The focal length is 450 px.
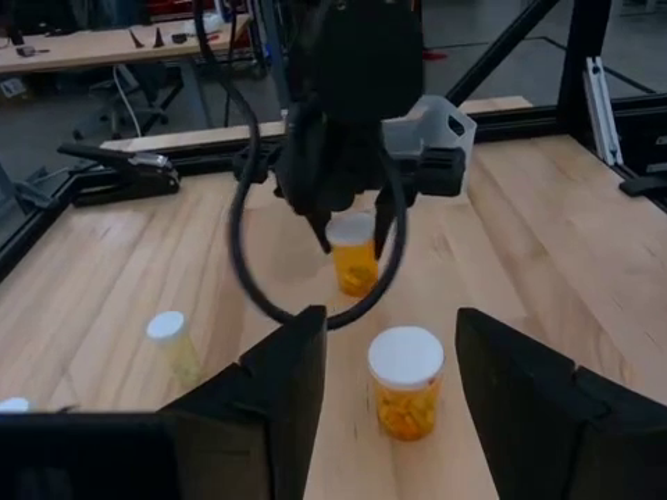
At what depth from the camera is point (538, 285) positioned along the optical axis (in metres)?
0.40

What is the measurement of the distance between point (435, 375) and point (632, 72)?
12.397ft

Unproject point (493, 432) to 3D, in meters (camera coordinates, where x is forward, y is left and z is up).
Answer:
(0.083, -0.031, -0.035)

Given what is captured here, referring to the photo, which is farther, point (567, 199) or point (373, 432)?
point (567, 199)

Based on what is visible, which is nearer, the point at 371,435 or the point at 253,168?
the point at 371,435

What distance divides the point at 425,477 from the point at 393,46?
249 mm

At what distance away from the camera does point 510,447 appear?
77 millimetres

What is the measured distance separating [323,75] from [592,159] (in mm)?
499

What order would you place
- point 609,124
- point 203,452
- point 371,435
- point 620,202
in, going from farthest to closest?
point 609,124, point 620,202, point 371,435, point 203,452

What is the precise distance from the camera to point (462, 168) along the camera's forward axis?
0.32 meters

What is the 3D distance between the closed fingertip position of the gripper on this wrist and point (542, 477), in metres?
0.05

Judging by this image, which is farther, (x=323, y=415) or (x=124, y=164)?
(x=124, y=164)

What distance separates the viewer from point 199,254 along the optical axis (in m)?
0.50

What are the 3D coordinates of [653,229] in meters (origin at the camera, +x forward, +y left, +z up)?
(0.444, -0.331, 0.021)

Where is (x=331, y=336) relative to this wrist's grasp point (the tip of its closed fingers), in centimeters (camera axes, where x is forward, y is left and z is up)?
(27.0, 1.8, -5.3)

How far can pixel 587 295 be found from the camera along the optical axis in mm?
380

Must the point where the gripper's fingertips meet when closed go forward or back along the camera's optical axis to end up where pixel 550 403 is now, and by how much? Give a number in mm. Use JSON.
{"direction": "back", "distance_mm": 45}

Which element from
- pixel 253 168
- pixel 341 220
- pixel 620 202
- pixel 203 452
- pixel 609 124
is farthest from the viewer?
pixel 609 124

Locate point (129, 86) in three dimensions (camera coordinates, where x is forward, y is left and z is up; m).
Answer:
(3.550, 1.563, 1.258)

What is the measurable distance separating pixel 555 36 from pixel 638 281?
470.8 cm

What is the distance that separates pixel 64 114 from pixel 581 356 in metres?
4.41

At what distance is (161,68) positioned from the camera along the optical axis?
11.872ft

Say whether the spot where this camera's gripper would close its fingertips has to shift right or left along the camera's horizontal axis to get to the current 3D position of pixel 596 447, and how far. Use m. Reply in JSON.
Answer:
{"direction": "right", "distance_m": 0.017}

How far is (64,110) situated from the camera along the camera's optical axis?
394.2cm

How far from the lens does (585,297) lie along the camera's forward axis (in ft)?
1.24

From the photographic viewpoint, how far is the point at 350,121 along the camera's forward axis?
0.797ft

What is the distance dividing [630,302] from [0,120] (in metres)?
4.77
